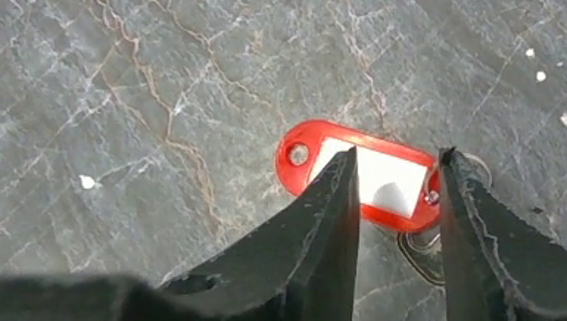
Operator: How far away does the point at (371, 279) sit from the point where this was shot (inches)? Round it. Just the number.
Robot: 7
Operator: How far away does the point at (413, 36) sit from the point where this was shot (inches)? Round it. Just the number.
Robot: 7
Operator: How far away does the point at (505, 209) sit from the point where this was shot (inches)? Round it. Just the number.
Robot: 4
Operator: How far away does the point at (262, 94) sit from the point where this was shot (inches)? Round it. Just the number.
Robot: 7
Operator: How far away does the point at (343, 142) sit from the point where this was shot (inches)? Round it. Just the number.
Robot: 7
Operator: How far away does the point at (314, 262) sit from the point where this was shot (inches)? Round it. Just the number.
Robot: 3
